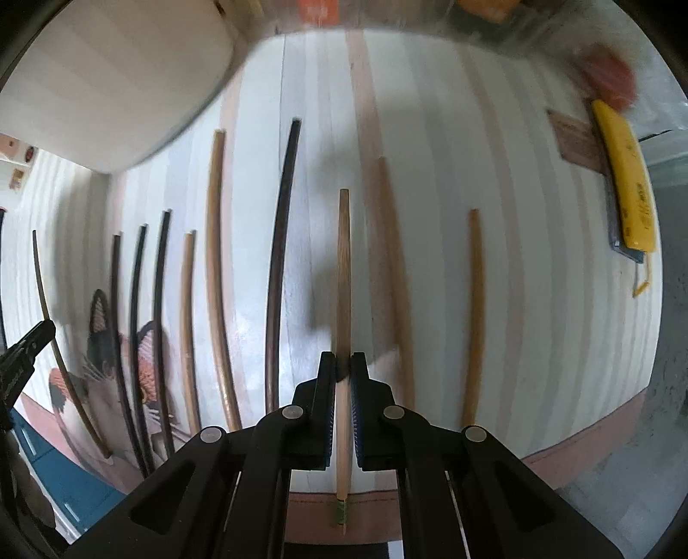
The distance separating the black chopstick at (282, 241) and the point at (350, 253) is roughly 3.2 centimetres.
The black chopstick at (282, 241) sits 11.8 centimetres from the camera.
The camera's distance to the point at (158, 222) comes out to 11.7 centimetres.
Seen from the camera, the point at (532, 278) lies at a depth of 11.4 centimetres.
